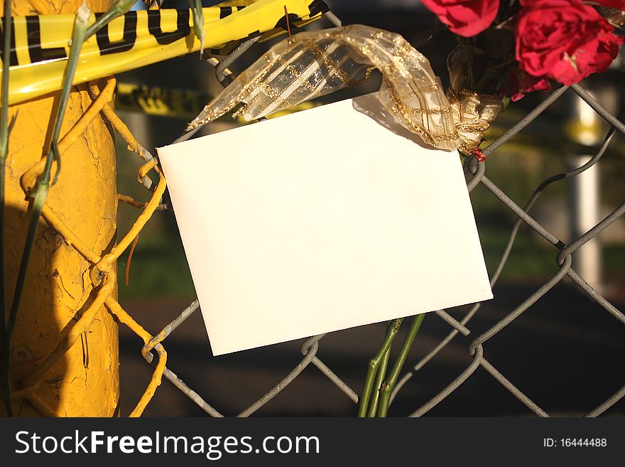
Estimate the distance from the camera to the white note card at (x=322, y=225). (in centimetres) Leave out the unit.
39.3
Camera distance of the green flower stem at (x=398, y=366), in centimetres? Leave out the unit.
42.1
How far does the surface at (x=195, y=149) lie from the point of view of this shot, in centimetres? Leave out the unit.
38.8
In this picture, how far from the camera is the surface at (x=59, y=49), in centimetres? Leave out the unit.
35.0
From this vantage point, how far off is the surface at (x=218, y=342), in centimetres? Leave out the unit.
40.3
